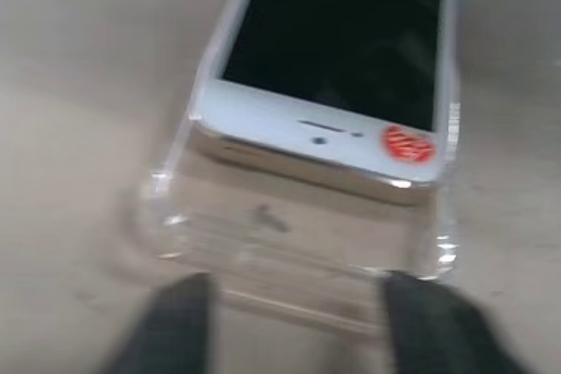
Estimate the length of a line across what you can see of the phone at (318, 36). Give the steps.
True span ≈ 5.8 cm
Edge pixels: (221, 20), (453, 59)
Span in the image = √((453 − 221)² + (59 − 20)²) = 235 px
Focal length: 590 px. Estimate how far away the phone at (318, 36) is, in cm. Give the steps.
Depth = focal length × true span ÷ span in the image = 590 × 5.8 ÷ 235 = 14.6 cm
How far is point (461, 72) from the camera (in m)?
0.161
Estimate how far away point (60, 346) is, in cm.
9.8
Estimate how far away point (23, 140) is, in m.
0.125
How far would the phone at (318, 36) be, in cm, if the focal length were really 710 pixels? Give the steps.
Depth = focal length × true span ÷ span in the image = 710 × 5.8 ÷ 235 = 17.5 cm
